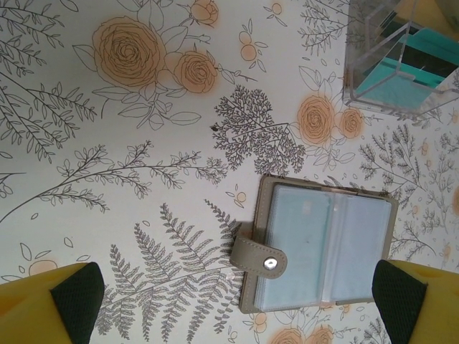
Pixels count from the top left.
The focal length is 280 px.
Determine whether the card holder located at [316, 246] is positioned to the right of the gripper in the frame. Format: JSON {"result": true}
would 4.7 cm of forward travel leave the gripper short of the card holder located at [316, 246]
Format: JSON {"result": true}
